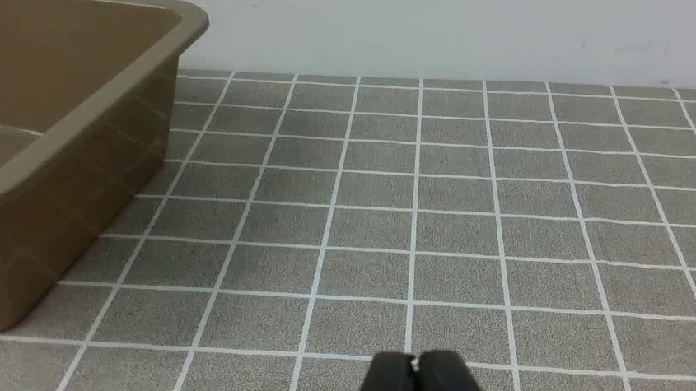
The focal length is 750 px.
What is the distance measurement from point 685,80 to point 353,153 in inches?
10.83

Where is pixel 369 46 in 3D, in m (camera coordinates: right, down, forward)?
(0.016, -0.113, 0.568)

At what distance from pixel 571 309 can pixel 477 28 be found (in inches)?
10.61

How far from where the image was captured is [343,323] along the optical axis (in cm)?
34.8

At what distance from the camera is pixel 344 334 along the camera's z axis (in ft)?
1.12

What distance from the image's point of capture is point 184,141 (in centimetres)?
49.8

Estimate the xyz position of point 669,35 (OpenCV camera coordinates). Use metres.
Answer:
(0.238, -0.118, 0.545)

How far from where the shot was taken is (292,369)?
0.32 m

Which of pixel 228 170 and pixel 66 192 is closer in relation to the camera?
pixel 66 192

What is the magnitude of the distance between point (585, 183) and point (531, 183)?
0.109 ft

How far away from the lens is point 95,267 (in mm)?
389

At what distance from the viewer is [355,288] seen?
0.37 meters

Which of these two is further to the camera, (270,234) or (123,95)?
(270,234)

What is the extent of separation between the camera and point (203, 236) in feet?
1.34

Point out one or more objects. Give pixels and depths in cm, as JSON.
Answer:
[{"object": "box", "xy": [98, 152], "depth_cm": 35.6}]

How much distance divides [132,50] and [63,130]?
5.53 inches

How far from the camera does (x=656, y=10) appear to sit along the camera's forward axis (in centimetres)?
53.4

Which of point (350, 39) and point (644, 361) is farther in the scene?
point (350, 39)
